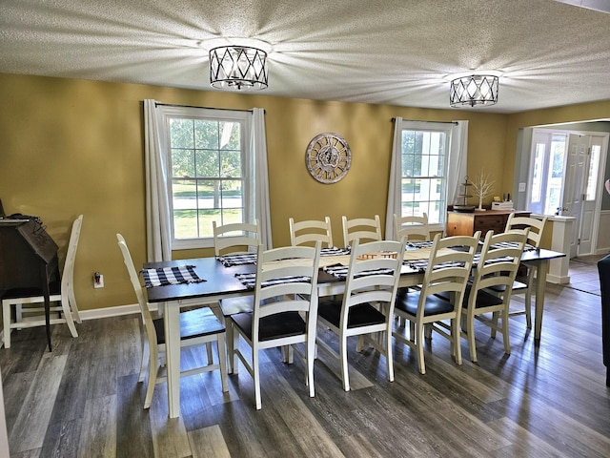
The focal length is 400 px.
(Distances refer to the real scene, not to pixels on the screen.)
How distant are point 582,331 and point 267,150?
376 cm

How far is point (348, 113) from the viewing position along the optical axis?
5133 millimetres

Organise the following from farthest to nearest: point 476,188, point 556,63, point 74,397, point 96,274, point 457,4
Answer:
1. point 476,188
2. point 96,274
3. point 556,63
4. point 74,397
5. point 457,4

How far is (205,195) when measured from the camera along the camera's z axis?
4590mm

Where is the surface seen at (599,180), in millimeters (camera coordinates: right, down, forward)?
(5315, -867, 7117)

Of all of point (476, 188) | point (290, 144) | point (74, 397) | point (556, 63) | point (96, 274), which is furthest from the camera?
point (476, 188)

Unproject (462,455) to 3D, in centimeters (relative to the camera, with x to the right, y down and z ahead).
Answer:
(85, 121, 212)

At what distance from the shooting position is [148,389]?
2533 millimetres

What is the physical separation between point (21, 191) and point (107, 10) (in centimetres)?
242

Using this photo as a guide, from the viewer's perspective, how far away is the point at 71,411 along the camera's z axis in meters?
2.50

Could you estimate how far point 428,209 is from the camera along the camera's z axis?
5922 millimetres

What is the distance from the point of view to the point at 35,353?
129 inches

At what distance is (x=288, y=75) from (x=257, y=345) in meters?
2.42

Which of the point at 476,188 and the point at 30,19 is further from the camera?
the point at 476,188

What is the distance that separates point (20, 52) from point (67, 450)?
2768mm

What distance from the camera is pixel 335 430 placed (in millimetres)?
2336

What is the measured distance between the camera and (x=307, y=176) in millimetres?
4996

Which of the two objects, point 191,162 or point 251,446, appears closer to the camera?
point 251,446

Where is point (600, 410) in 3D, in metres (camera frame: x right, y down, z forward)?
(1.89, 1.16, 2.53)

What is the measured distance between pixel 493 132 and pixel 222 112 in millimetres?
4200

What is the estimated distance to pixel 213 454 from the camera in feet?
6.99

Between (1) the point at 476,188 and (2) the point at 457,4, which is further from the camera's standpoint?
(1) the point at 476,188

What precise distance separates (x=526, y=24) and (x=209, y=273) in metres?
2.55
